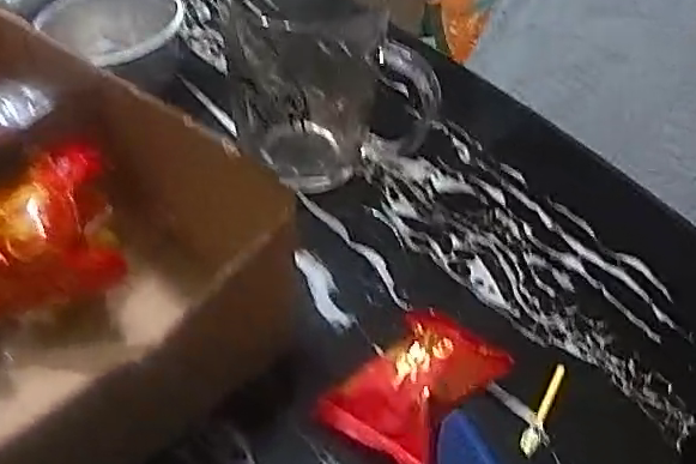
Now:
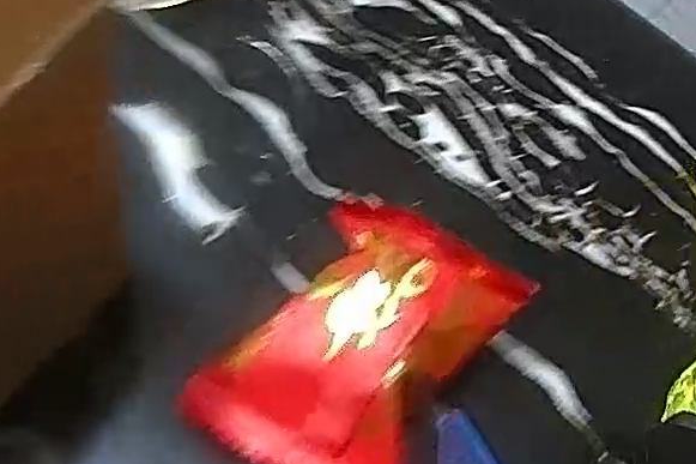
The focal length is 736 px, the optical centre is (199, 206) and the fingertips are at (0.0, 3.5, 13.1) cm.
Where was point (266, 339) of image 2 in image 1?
[362, 379]
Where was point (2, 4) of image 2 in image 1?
[240, 201]
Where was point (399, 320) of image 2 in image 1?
[430, 369]
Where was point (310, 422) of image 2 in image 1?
[382, 421]
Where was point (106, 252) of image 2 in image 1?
[280, 335]
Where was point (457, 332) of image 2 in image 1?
[464, 378]
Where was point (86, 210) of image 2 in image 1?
[273, 314]
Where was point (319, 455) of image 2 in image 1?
[385, 438]
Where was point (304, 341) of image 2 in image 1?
[381, 379]
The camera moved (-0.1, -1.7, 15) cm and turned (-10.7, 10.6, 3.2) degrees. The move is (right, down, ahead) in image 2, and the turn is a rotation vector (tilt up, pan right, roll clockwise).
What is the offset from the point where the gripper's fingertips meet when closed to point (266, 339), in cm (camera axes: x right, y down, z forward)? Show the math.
In image 1: (362, 379)
Lens distortion: small
With the camera's turn undone = (362, 379) rotated by (10.7, -10.6, -3.2) degrees = (226, 231)
Disparity in y = 231 - 339 = -108 px
Pixels from centre = 231 - 206 = 25 px
Depth = (focal length * move down - pixels from centre * move ahead) / disparity = (736 * (-1.7) - 25 * 15) / (-108) = (-1251.2 - 375) / (-108) = -1626.2 / (-108) = 15.1 cm
Right of the camera = (x - centre x) * depth / focal length = (266 - 199) * 15.1 / 736 = 1.4 cm
Down from the camera = (y - centre y) * depth / focal length = (339 - 206) * 15.1 / 736 = 2.7 cm
From the fingertips = (right, down, depth) - fingertips = (1.4, 2.7, 15.1) - (0.0, 3.5, 13.1) = (1.4, -0.8, 2.0) cm
Between the fingers? no
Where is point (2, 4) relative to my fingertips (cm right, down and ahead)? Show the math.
In image 1: (240, 201)
Lens distortion: too large to triangulate
Depth ≈ 13.3 cm
Right of the camera ≈ -3.7 cm
Down from the camera ≈ -3.9 cm
From the fingertips = (right, down, depth) - fingertips = (-3.7, -3.9, 13.3) - (0.0, 3.5, 13.1) = (-3.7, -7.4, 0.2) cm
Between the fingers? no
